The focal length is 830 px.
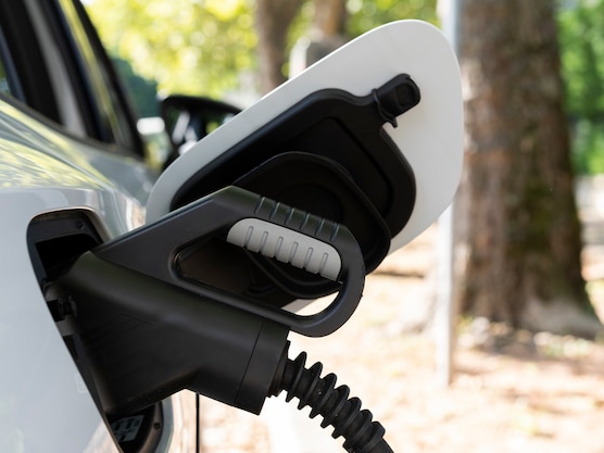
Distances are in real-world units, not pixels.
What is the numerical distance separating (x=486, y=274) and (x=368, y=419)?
518 centimetres

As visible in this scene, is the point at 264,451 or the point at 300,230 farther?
the point at 264,451

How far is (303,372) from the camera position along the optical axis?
121 cm

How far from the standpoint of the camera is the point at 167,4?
21.4 m

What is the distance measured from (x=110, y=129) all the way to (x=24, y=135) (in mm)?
2257

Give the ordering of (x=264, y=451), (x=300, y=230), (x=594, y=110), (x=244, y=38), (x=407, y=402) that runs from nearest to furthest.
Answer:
(x=300, y=230) → (x=264, y=451) → (x=407, y=402) → (x=594, y=110) → (x=244, y=38)

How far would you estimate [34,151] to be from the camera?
1.27 meters

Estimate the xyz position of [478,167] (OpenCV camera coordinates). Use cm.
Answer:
(130, -43, 613)

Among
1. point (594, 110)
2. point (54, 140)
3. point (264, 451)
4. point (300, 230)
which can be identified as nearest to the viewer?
point (300, 230)

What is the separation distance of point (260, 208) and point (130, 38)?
26072 mm

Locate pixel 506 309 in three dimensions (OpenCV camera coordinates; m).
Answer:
(1.54, 0.62, 6.28)

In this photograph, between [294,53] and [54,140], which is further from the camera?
[294,53]

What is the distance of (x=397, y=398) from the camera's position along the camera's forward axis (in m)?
5.04

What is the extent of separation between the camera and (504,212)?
244 inches

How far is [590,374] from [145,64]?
24787 millimetres

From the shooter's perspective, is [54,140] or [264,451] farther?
[264,451]

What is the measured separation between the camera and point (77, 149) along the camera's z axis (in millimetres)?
1936

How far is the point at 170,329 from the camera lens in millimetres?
1114

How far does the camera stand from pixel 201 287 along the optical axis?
115 centimetres

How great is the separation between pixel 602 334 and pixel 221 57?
23.3 m

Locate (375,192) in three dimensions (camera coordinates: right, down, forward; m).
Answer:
(0.14, -0.06, 1.57)

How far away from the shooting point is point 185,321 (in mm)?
1110

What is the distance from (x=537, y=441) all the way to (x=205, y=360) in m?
3.54
